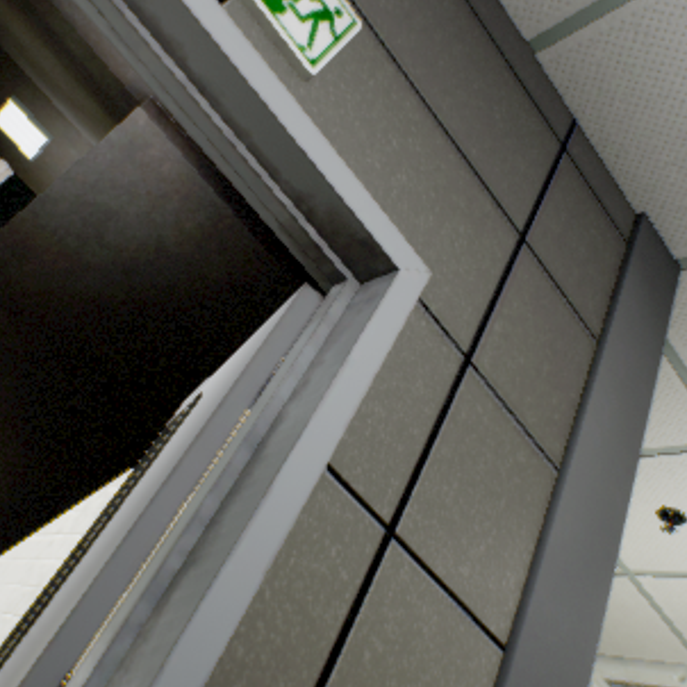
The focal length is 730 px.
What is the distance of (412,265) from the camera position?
171 centimetres

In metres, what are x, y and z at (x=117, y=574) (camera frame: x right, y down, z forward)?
(-0.42, 0.42, 1.37)

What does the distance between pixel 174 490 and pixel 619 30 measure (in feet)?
6.25

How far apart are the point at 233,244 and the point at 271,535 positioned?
8.36 ft

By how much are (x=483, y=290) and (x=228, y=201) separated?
1.98 metres

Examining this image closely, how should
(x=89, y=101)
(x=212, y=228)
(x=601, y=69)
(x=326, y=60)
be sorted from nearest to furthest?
(x=326, y=60) → (x=601, y=69) → (x=212, y=228) → (x=89, y=101)

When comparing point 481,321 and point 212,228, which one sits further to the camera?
point 212,228

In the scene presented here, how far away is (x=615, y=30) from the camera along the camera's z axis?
2.23 metres

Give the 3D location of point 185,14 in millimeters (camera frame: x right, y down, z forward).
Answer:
(-317, -662, 1417)

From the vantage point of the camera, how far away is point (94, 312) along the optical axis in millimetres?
3886

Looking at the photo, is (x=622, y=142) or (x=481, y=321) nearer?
(x=481, y=321)

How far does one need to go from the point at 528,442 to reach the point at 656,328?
882 mm

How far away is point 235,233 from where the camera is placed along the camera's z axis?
3.63 meters

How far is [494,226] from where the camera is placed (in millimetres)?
2019

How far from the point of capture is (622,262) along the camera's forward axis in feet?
8.17

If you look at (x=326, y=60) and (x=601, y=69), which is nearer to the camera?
(x=326, y=60)

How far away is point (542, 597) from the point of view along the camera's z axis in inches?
69.7

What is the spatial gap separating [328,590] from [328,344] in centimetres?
51

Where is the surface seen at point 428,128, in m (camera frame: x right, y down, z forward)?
(0.23, -0.58, 1.91)

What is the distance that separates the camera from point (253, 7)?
154 centimetres

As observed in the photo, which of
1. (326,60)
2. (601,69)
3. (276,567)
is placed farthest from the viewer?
(601,69)

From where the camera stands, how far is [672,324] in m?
2.95

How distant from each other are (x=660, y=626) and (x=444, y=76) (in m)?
4.00
